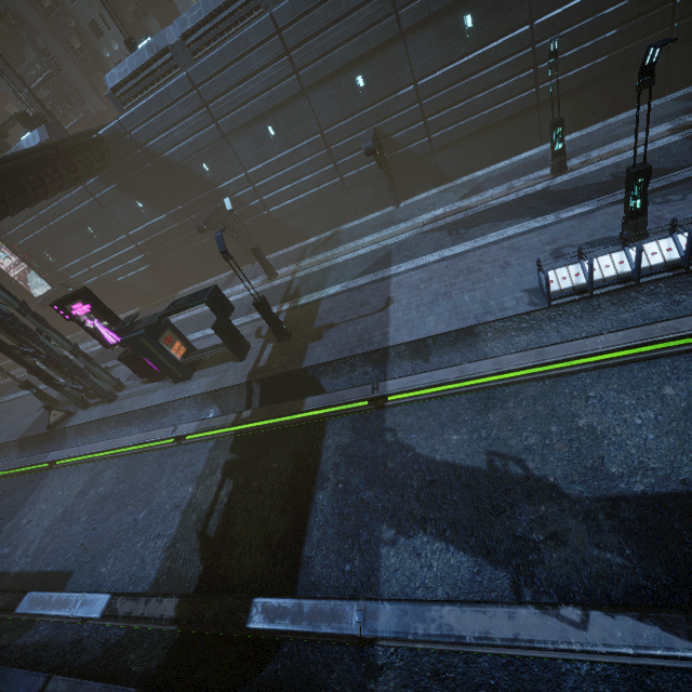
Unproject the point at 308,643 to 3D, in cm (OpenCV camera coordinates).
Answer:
(-90, 716, 831)

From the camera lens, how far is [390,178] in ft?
74.4

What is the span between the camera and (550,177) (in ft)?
57.5

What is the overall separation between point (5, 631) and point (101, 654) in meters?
5.72

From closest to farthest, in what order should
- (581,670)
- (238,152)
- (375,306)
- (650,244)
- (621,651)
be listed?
(621,651)
(581,670)
(650,244)
(375,306)
(238,152)

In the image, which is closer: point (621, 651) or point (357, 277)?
point (621, 651)

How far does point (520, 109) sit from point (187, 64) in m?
19.6

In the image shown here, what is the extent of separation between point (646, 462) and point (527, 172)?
16.8 meters

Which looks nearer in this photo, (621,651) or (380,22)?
(621,651)

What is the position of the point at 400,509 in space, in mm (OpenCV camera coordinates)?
(1540, 4620, 9758)

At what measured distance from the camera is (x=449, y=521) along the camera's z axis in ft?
29.5

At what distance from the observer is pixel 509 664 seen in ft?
21.8

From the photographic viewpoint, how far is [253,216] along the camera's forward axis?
2592 cm

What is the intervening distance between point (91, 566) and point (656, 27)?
3480 centimetres

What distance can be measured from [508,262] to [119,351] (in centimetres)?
2713

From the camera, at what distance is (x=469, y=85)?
19.2 metres

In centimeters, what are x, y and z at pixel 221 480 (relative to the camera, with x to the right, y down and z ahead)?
(-489, 527, 1355)

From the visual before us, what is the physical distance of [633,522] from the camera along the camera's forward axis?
24.4ft

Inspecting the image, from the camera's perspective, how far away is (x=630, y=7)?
16594mm

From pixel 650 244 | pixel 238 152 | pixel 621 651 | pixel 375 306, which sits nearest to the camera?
pixel 621 651

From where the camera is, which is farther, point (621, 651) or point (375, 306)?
point (375, 306)

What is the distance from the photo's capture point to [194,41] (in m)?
19.8

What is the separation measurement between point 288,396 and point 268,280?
11.3 metres
